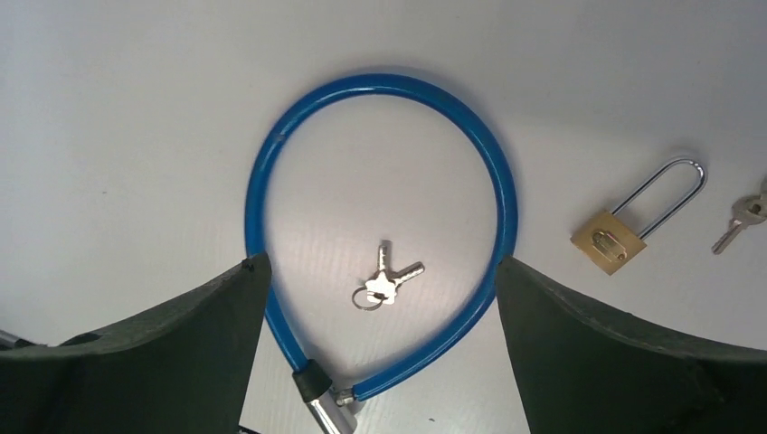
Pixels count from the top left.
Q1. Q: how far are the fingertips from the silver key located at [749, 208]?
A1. Close to 8.2 inches.

